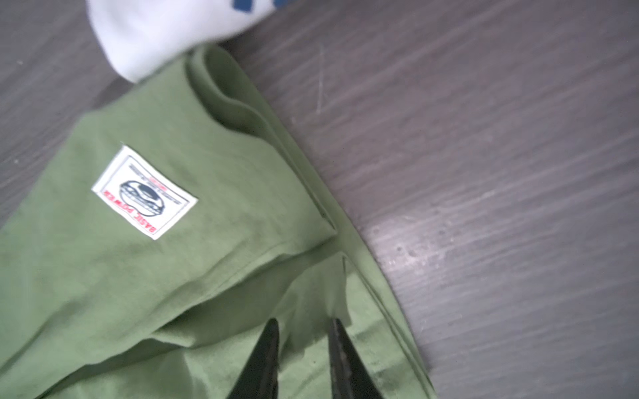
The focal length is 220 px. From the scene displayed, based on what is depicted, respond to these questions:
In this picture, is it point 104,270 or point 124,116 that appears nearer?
point 124,116

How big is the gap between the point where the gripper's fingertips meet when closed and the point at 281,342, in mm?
14

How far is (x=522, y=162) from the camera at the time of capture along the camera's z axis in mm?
104

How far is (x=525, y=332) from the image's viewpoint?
0.13m

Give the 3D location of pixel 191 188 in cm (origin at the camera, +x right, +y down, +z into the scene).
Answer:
(-5.6, -0.5, 10.7)

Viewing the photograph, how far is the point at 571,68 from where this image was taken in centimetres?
9.3

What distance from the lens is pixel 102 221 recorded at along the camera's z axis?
0.12 m

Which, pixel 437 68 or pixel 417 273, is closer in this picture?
pixel 437 68

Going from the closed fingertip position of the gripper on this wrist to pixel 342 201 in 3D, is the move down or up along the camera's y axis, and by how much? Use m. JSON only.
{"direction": "up", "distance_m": 0.049}

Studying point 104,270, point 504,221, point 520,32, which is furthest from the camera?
point 104,270

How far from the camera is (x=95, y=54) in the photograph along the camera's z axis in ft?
0.37

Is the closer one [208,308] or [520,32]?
[520,32]

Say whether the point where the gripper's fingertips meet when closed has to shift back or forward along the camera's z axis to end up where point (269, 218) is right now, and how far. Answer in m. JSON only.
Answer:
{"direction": "forward", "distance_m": 0.019}

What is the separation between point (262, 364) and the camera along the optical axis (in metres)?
0.07

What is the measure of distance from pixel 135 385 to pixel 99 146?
6.29 inches

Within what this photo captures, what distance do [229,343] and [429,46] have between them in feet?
0.60

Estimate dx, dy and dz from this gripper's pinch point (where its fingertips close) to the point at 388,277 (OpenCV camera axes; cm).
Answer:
(4.7, -0.8, 3.4)

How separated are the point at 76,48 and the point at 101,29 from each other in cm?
5.4

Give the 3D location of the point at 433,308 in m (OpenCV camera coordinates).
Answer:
(0.072, 0.059, 0.130)

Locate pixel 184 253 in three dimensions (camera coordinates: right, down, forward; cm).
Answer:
(-6.8, 2.7, 12.2)

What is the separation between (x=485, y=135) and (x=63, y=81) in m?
0.22

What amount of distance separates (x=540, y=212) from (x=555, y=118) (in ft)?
0.14

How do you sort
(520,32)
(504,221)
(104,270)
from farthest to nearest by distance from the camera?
(104,270), (504,221), (520,32)

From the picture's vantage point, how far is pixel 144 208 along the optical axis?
11.3cm

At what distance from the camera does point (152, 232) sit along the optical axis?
0.390ft

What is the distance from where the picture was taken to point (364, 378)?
0.213 feet

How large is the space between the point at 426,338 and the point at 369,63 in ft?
0.48
